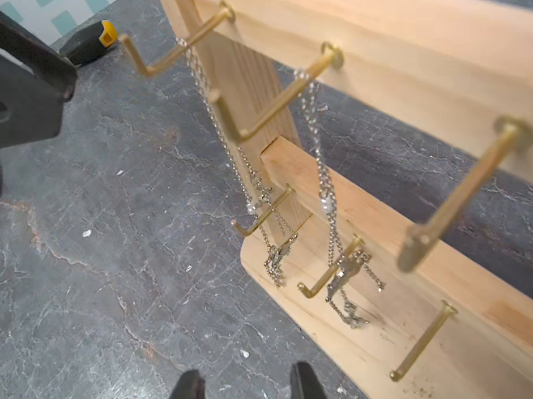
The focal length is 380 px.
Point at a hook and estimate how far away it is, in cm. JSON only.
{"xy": [515, 133], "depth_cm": 6.7}
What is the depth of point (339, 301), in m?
0.23
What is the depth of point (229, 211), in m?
0.30
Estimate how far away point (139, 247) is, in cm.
30.4
